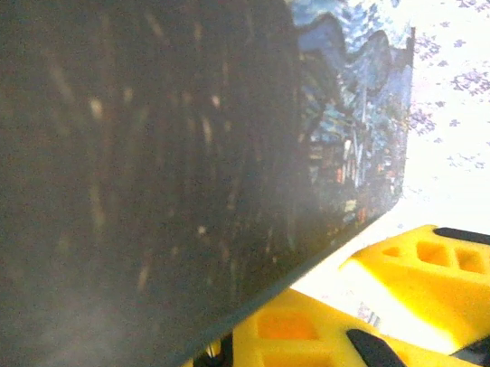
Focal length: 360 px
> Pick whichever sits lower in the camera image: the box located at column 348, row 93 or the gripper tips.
the gripper tips
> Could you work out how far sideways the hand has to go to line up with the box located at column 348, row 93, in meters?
right 0.028 meters
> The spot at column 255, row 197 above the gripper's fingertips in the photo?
yes
